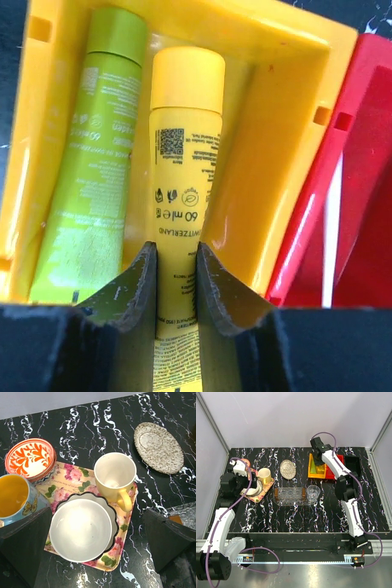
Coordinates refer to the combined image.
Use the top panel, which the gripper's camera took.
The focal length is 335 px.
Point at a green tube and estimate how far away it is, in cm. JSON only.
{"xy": [98, 154], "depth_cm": 16.1}
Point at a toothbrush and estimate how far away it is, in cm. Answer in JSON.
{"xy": [331, 226], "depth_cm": 21.1}
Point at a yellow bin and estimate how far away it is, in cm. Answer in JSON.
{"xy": [273, 128], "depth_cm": 16.4}
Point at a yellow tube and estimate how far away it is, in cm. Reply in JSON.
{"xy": [183, 136], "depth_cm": 12.0}
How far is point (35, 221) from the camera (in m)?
0.146
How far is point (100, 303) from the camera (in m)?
0.081
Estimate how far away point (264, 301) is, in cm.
8.3
